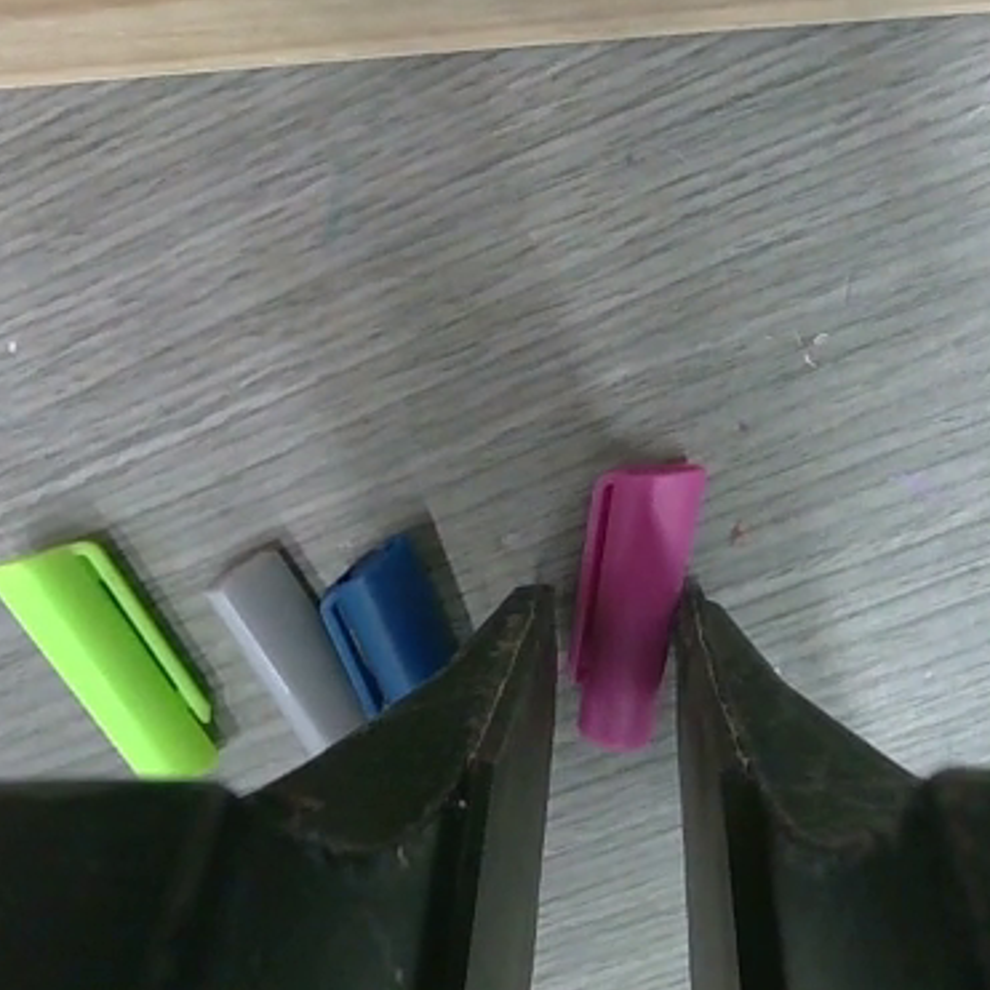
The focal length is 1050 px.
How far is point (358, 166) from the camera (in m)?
0.14
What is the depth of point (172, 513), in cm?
15.3
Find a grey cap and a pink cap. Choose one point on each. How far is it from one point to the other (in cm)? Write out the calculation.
Grey cap: at (281, 647), depth ≈ 14.6 cm
Pink cap: at (639, 585), depth ≈ 14.2 cm
Difference in the image plane ≈ 5.1 cm
Depth difference = 14.6 − 14.2 = 0.4 cm
Distance = √(difference in the image plane² + depth difference²) = √(5.1² + 0.4²) = 5.1 cm
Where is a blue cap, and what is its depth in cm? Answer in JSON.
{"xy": [390, 620], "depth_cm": 14.4}
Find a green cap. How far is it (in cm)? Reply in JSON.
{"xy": [105, 660], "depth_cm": 14.9}
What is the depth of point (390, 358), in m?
0.15
